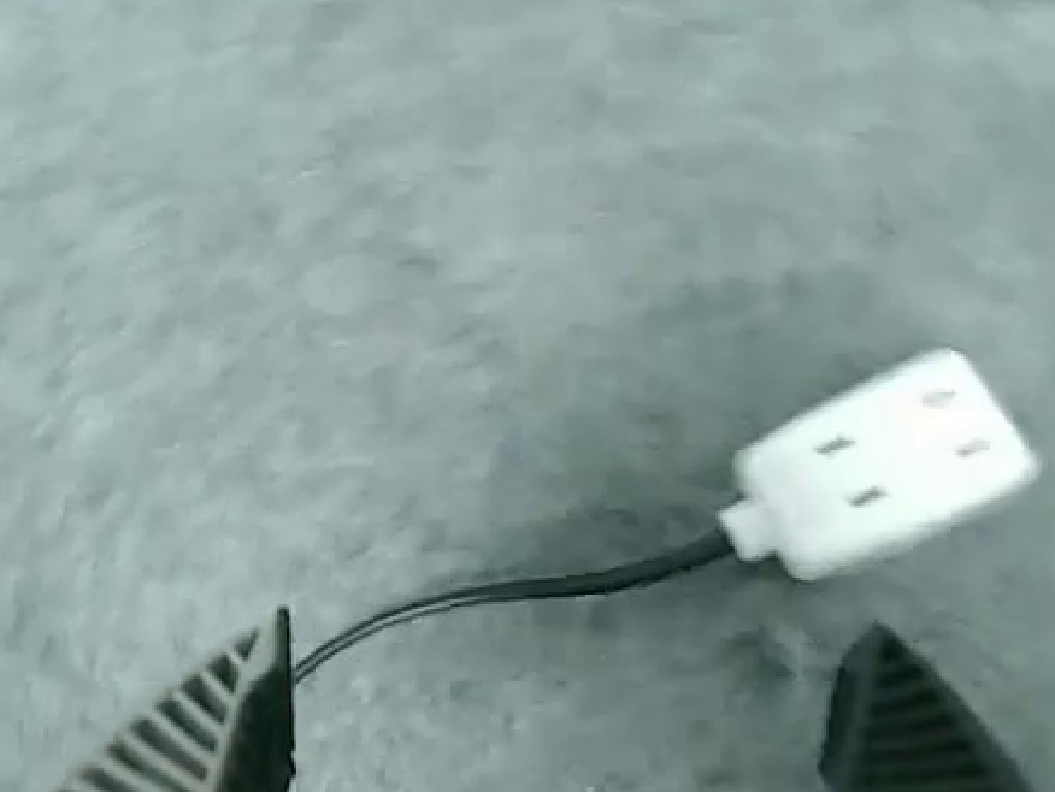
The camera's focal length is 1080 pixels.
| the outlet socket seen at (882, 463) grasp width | 33 mm. |
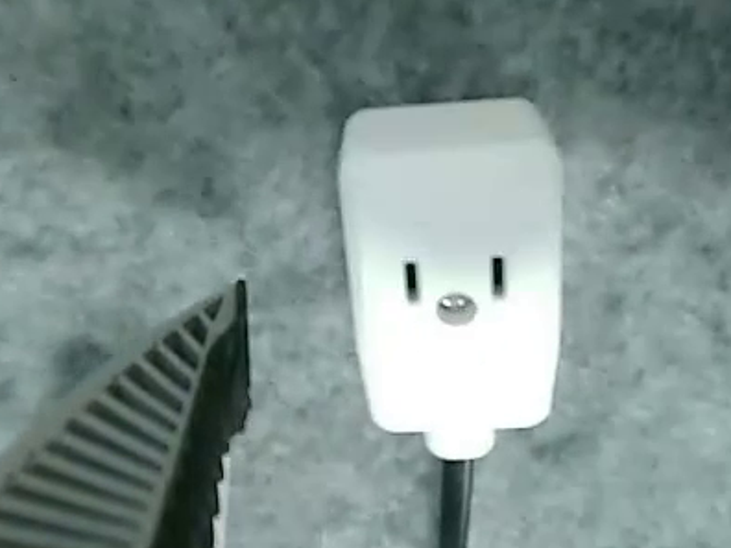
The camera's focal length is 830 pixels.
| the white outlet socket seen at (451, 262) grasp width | 30 mm. |
